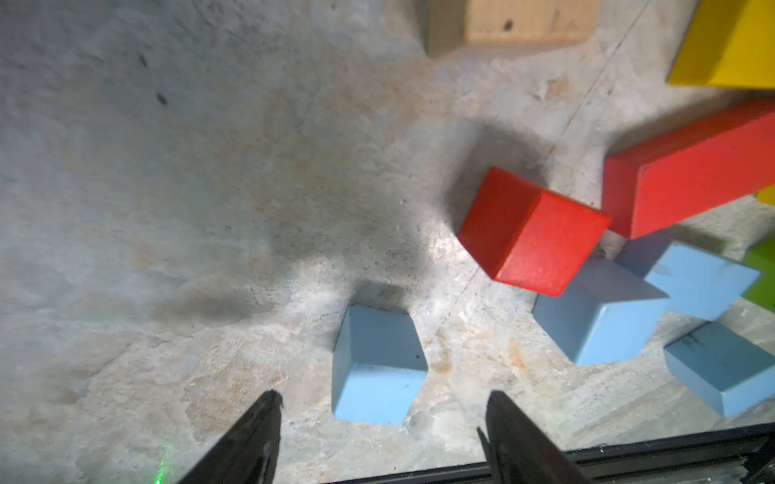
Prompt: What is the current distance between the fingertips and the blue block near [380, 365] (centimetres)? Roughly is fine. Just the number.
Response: 1

